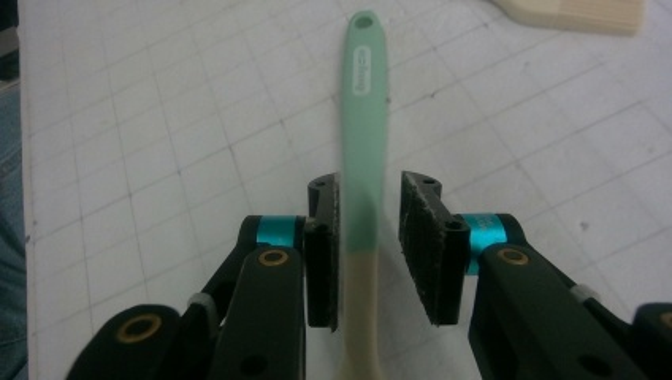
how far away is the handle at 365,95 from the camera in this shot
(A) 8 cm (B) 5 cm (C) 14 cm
(C) 14 cm
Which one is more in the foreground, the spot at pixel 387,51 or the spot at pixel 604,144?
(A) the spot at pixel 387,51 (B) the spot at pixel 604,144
(B) the spot at pixel 604,144
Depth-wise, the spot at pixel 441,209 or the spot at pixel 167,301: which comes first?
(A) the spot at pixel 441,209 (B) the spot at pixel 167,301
(A) the spot at pixel 441,209
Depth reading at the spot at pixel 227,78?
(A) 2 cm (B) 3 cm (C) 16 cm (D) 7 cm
(C) 16 cm
